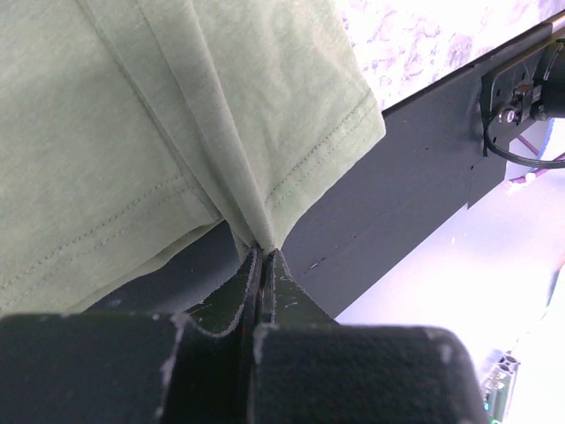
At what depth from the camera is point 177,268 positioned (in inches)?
6.31

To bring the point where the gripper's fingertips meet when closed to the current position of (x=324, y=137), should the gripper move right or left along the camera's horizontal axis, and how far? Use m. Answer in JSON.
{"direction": "right", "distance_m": 0.028}

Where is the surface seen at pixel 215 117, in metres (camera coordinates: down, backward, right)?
(-0.038, -0.136, -0.026)

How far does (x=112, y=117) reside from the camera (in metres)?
0.127

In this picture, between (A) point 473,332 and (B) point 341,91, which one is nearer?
(B) point 341,91

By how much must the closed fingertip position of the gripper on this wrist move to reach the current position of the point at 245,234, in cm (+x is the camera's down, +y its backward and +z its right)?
(-0.8, -0.9, -1.0)

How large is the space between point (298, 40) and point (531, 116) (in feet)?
0.894

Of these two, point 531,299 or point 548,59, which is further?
point 531,299

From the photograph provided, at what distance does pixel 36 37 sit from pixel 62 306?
94 millimetres

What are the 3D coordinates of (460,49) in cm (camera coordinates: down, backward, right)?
(-11.5, -23.9, 12.5)

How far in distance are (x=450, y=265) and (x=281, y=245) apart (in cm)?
23.1

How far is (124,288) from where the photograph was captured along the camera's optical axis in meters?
0.150

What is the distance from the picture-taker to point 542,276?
56.5 cm

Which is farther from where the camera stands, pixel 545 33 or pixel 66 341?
pixel 545 33

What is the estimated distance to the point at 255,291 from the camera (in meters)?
0.098

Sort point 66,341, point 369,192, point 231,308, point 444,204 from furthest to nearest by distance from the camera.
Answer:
point 444,204 > point 369,192 > point 231,308 > point 66,341

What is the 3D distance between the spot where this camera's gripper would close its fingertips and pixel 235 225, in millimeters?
21

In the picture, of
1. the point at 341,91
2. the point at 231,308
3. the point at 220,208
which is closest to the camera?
the point at 231,308

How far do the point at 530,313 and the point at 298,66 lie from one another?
648mm

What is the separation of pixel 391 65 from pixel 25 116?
0.605 feet

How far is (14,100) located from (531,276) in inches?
24.91

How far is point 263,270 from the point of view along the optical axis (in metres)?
0.117

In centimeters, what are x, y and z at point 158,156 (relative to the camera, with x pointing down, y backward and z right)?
(-2.3, -13.8, -4.9)

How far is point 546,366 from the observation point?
1.978 ft

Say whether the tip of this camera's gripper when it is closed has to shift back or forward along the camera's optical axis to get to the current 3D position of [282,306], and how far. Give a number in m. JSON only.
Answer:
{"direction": "back", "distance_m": 0.064}

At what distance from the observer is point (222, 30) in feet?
0.459

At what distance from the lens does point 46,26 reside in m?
0.107
